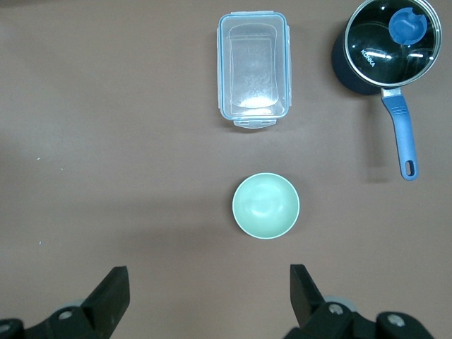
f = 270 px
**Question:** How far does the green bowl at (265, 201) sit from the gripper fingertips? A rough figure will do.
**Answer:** Approximately 43 cm.

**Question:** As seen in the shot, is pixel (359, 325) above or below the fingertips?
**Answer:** Below.

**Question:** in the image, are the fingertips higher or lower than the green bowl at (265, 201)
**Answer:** Lower.

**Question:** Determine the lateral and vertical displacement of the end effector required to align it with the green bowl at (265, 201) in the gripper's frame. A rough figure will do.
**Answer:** 10 cm to the right; 5 cm down.

